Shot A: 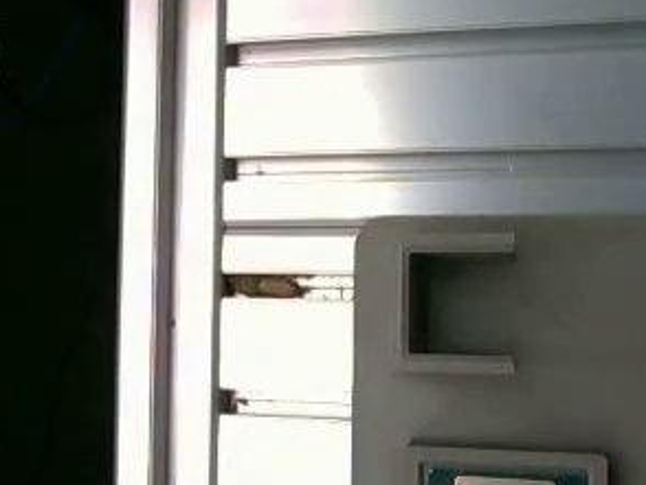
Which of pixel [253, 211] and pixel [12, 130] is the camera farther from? Pixel [12, 130].
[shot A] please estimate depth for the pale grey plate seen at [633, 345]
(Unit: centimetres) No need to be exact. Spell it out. Twenty-six centimetres.
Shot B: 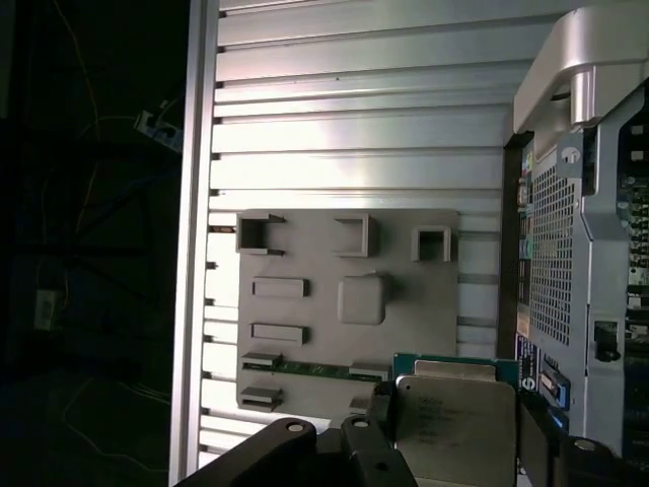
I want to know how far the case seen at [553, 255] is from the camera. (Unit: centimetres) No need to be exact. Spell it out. Twenty-five centimetres.
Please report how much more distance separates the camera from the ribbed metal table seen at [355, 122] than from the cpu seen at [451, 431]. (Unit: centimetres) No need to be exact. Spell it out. Twenty-five centimetres.
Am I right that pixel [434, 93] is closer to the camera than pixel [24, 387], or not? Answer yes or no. Yes.
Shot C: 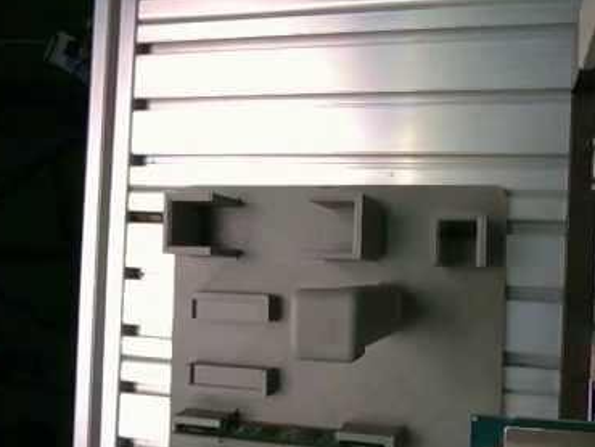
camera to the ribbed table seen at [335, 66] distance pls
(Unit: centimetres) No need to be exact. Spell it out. Forty-one centimetres.
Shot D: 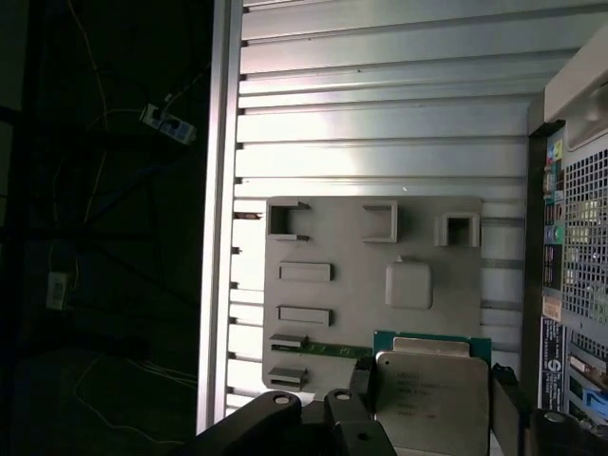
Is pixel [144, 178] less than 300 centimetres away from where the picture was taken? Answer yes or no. Yes.
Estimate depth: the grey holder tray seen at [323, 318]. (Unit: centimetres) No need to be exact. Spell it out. Thirty-eight centimetres.
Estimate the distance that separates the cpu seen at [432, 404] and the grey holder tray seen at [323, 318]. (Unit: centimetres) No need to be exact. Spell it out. Twenty-four centimetres.
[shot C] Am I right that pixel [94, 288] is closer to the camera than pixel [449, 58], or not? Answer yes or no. No.
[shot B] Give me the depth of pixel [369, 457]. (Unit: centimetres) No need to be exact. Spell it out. Nine centimetres.
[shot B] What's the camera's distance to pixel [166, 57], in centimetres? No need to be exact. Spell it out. One hundred thirty-three centimetres.
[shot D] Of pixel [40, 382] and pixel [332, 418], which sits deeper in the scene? Pixel [40, 382].
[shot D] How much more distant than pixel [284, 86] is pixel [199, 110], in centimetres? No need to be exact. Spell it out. Eighty-nine centimetres.
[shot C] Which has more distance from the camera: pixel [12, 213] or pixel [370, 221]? Pixel [12, 213].
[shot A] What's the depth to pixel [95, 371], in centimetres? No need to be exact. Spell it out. One hundred nine centimetres.
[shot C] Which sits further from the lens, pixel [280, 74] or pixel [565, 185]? Pixel [280, 74].
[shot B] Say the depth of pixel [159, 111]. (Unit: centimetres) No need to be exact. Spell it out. One hundred thirty-three centimetres.
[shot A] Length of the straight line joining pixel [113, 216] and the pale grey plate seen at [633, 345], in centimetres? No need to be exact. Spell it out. Ninety-two centimetres.
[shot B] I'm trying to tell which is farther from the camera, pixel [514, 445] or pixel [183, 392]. Pixel [183, 392].
